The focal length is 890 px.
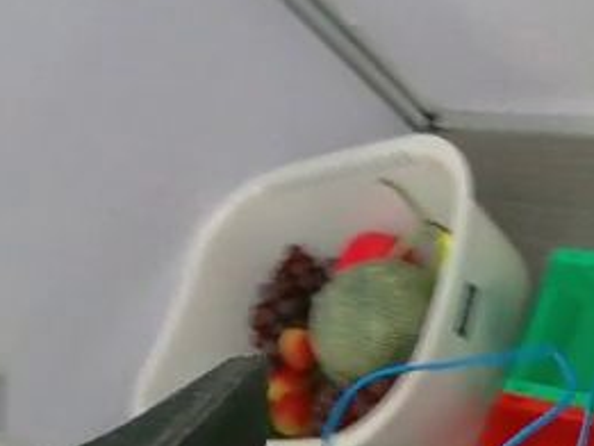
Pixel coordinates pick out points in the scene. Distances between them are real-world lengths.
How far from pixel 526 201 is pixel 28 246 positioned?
450 millimetres

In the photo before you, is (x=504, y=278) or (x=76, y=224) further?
(x=76, y=224)

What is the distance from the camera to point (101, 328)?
34.52 inches

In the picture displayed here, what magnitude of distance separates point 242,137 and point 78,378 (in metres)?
0.281

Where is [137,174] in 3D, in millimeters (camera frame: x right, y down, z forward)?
(-144, -44, 879)

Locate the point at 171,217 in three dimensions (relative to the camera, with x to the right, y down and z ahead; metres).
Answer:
(-0.117, -0.004, 0.902)

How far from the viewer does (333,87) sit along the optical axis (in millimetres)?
989

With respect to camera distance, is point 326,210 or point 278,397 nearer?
point 278,397

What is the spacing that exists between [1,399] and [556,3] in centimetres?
59.2

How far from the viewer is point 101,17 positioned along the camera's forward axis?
843mm

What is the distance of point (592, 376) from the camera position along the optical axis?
671mm

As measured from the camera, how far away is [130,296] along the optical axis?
0.890m

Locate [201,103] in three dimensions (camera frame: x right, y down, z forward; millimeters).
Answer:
(-88, -115, 907)

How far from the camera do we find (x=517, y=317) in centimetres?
73.8

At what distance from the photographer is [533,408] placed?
1.997 ft

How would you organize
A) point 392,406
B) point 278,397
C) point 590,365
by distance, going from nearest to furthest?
point 392,406, point 590,365, point 278,397

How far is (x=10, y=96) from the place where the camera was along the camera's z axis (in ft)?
2.656

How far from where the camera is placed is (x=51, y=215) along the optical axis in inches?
33.06

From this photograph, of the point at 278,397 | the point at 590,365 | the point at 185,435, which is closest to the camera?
the point at 185,435

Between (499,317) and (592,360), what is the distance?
83mm

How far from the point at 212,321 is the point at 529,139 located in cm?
36.4

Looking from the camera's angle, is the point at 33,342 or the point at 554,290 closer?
the point at 554,290

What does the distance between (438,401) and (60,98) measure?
0.429m
